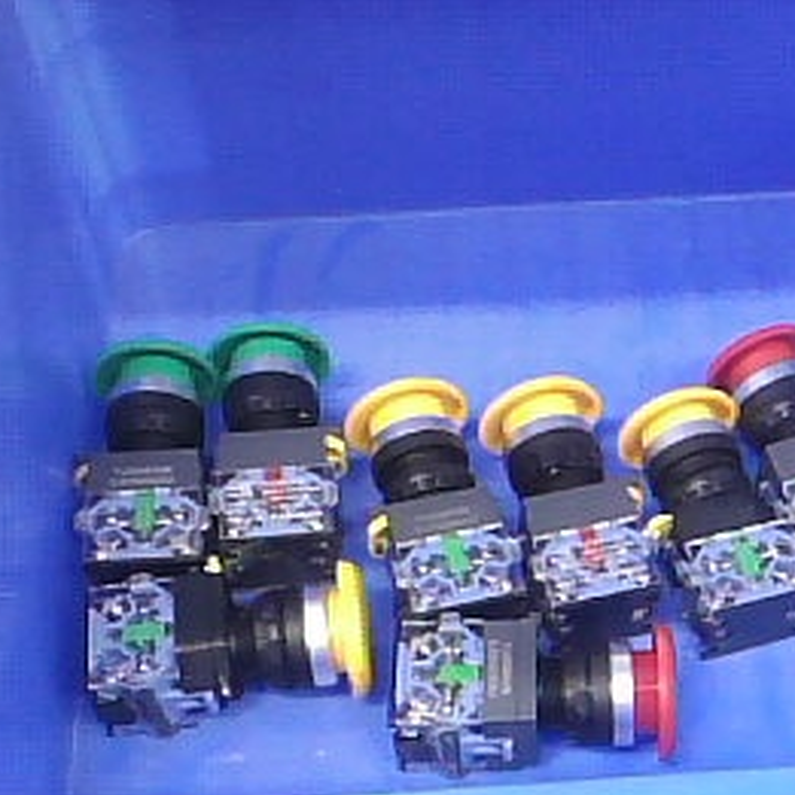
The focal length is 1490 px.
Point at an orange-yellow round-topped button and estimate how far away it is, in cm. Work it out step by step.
Location: (696, 403)
Endpoints: (620, 442), (730, 397)
Size in pixels = sqrt((730 - 620)**2 + (442 - 397)**2) = 119 px
Real size ~ 3.5 cm
Depth = focal length * real size / size in pixels = 1490 * 3.5 / 119 = 43.8 cm
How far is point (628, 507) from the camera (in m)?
0.43
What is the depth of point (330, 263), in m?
0.52
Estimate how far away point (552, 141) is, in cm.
50.5
